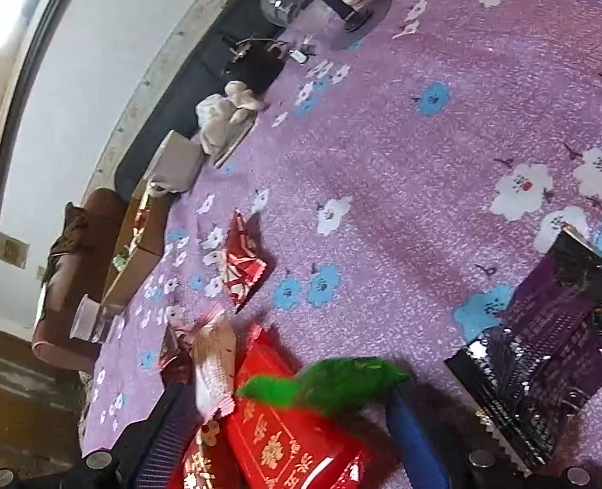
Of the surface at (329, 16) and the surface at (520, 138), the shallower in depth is the surface at (520, 138).
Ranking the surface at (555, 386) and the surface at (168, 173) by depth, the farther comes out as the surface at (168, 173).
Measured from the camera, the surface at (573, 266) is 8.2 centimetres away.
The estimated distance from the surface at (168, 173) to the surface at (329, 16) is 30.1 centimetres.
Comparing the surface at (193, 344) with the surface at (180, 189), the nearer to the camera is the surface at (193, 344).
